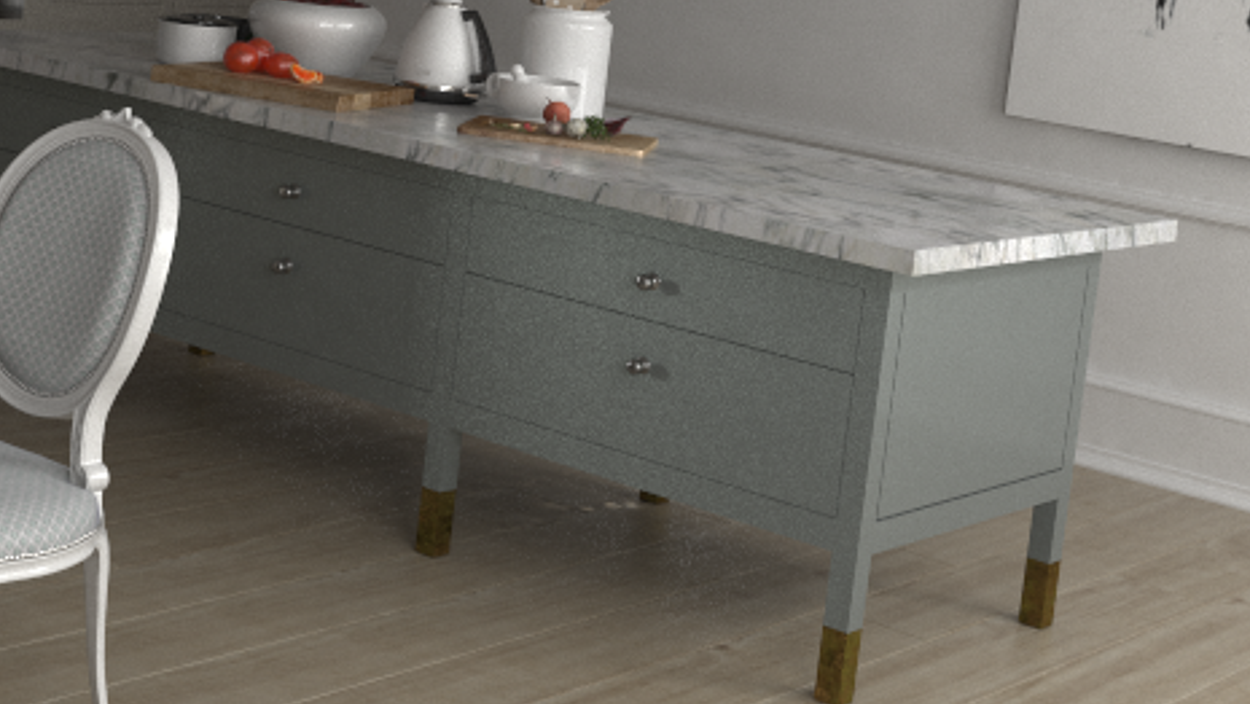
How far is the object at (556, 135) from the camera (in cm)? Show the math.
Opposite edges: (459, 124), (654, 148)
Actual span ≈ 34.9 cm
Span in pixels = sqrt((654 - 459)^2 + (148 - 124)^2) = 196 px
Focal length ≈ 2380 px
Distance = focal length * actual span / span in pixels = 2380 * 34.9 / 196 = 423.8 cm
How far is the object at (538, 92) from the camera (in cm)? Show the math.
Opposite edges: (487, 88), (581, 98)
Actual span ≈ 17.5 cm
Span in pixels = sqrt((581 - 487)^2 + (98 - 88)^2) = 95 px
Distance = focal length * actual span / span in pixels = 2380 * 17.5 / 95 = 438.4 cm
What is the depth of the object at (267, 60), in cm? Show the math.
Opposite edges: (223, 58), (321, 74)
Actual span ≈ 18.5 cm
Span in pixels = sqrt((321 - 223)^2 + (74 - 58)^2) = 99 px
Distance = focal length * actual span / span in pixels = 2380 * 18.5 / 99 = 444.7 cm
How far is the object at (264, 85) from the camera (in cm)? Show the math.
Opposite edges: (150, 77), (412, 103)
Actual span ≈ 49.2 cm
Span in pixels = sqrt((412 - 150)^2 + (103 - 77)^2) = 263 px
Distance = focal length * actual span / span in pixels = 2380 * 49.2 / 263 = 445.2 cm
